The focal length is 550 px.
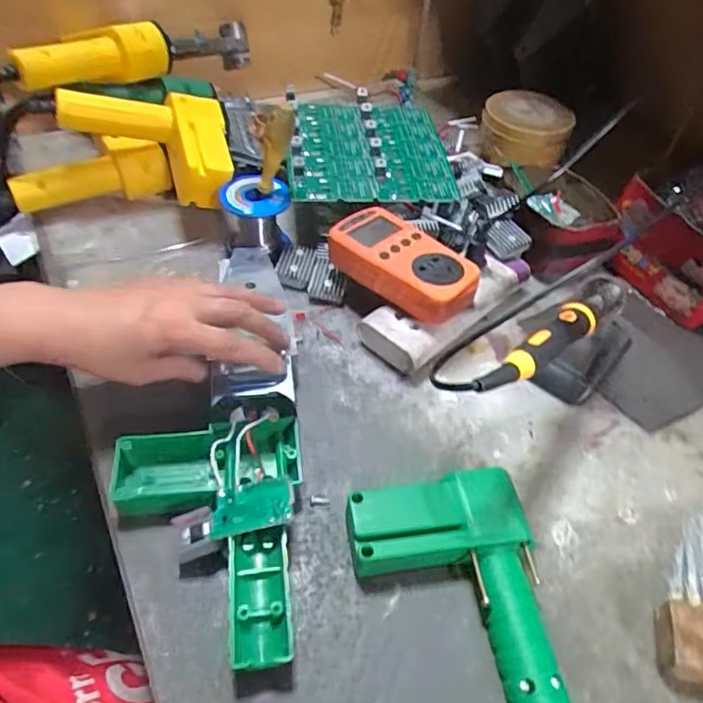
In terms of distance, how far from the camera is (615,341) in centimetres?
47.8

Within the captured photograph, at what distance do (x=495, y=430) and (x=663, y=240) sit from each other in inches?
9.40

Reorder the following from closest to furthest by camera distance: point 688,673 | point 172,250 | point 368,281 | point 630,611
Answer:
1. point 688,673
2. point 630,611
3. point 368,281
4. point 172,250

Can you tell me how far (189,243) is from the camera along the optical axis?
21.05 inches

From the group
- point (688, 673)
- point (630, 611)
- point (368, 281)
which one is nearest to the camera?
point (688, 673)

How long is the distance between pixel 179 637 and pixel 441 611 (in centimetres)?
15.4

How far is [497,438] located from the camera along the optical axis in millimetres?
424

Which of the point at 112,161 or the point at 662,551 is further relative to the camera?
the point at 112,161

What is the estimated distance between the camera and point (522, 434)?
0.427 metres

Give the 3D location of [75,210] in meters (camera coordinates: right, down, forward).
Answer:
(-0.273, -0.139, 0.547)

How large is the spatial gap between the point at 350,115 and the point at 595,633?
522mm

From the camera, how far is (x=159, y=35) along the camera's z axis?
54.4 centimetres

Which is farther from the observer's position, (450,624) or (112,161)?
(112,161)

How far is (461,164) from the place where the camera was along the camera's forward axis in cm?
58.9

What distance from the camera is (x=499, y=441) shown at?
16.59 inches

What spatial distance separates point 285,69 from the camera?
3.170ft

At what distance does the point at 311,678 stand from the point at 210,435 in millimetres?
162

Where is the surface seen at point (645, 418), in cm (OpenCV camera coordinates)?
(23.6, 5.4, 44.3)

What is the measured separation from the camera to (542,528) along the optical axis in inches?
14.84

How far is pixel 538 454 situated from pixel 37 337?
358 mm

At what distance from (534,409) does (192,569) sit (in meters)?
0.279

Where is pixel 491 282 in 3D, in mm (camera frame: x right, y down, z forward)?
(126, -62, 498)

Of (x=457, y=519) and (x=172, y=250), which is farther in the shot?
(x=172, y=250)
